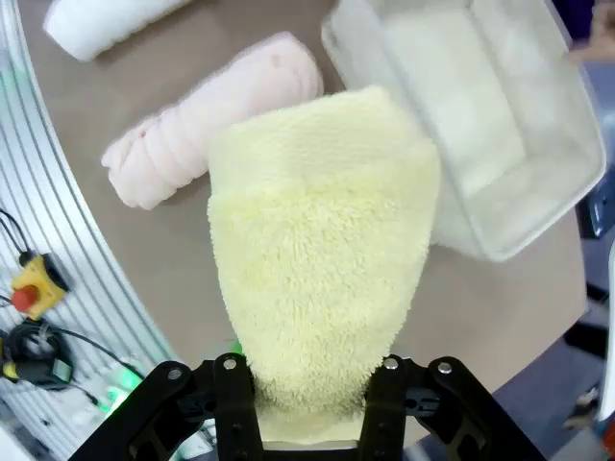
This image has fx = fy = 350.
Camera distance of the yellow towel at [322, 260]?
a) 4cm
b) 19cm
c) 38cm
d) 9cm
d
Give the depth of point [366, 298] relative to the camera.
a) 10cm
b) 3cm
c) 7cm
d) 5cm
a
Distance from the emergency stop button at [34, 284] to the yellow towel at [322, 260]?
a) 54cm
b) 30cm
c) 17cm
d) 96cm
a
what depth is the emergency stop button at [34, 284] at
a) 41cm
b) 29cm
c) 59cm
a
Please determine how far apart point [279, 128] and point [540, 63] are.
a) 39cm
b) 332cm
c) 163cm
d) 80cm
a
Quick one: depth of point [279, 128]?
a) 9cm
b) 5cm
a
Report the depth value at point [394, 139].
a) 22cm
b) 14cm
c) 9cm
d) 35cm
c
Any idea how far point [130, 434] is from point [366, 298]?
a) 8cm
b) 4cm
a
